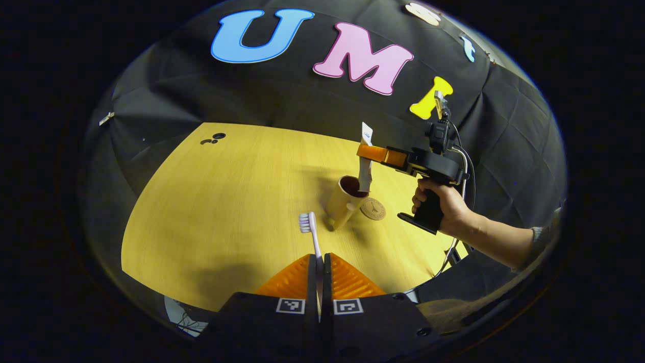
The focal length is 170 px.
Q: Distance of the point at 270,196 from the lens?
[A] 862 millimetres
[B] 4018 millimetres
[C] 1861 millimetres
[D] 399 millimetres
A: [D]
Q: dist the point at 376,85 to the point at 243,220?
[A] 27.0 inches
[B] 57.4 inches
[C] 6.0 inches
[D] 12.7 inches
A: [A]
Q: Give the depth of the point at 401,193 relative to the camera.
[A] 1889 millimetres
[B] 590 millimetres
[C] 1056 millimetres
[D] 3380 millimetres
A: [B]
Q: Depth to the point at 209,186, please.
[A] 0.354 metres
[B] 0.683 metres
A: [A]
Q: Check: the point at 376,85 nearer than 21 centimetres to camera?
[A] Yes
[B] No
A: [B]
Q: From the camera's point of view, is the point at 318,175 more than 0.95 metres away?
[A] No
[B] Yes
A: [A]
